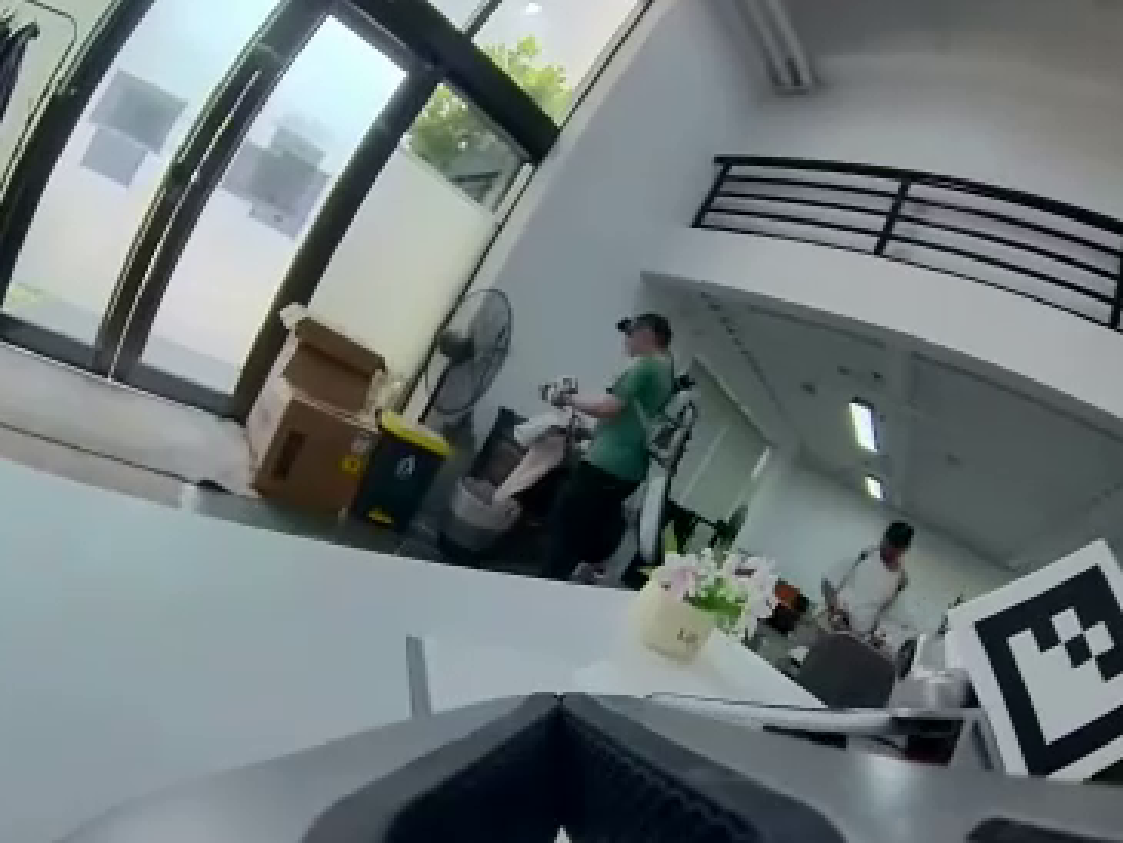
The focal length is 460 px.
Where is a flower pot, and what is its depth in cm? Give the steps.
Position in the image: (672, 629)
Edge pixels: (634, 605), (703, 646)
Size in the image = sqrt((703 - 634)^2 + (646 - 605)^2) = 80 px
Actual size: about 11.5 cm
Distance from the camera = focal length * actual size / size in the image = 460 * 11.5 / 80 = 66.1 cm
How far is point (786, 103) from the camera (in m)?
3.341
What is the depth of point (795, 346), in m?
4.033
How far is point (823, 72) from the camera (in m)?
3.065
